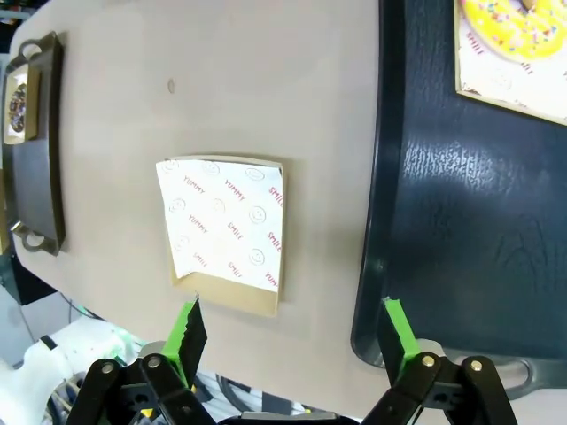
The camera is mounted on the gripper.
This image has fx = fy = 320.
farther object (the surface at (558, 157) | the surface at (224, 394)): surface at (224, 394)
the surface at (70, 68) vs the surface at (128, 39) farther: surface at (70, 68)
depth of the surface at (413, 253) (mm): 255
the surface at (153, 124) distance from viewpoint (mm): 339
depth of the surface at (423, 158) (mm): 236
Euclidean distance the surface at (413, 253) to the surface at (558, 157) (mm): 154
